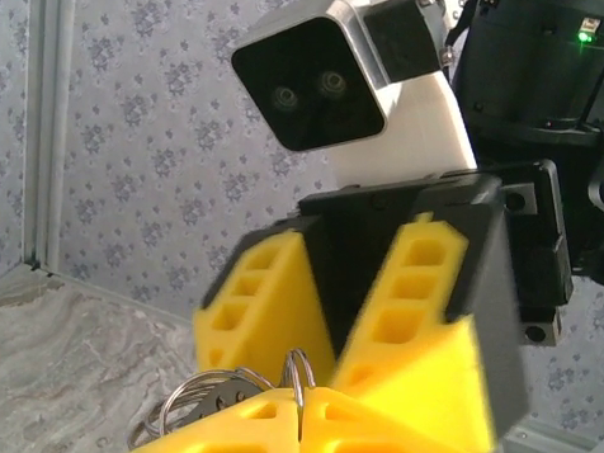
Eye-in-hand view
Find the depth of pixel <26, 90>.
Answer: 69.6 cm.
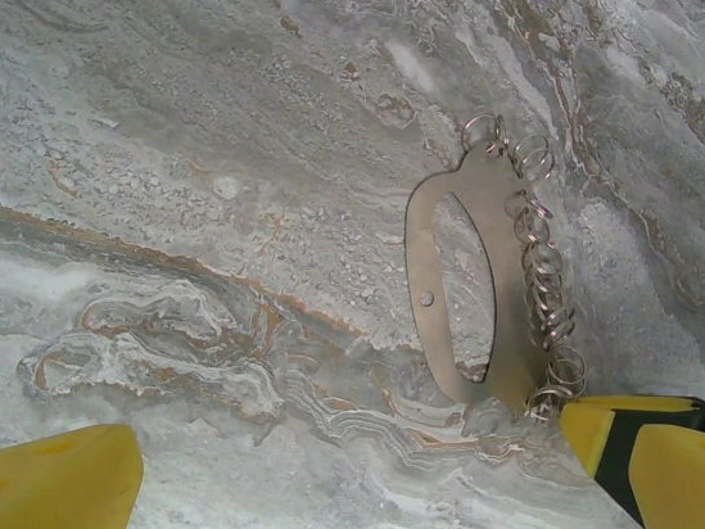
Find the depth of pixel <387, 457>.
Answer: 25.3 cm.
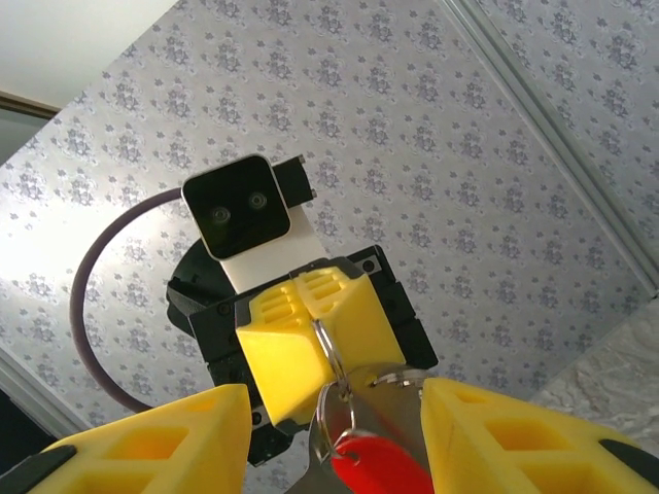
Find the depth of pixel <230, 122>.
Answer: 69.8 cm.
